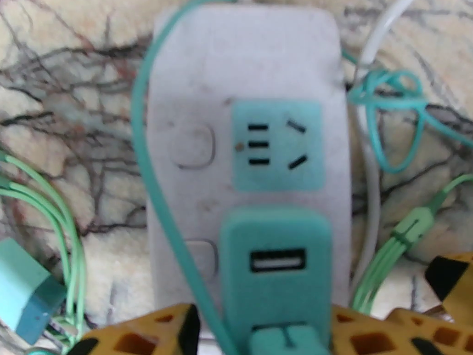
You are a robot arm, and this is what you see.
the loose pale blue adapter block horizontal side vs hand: Left.
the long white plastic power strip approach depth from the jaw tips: 6 cm.
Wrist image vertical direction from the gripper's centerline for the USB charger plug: Up.
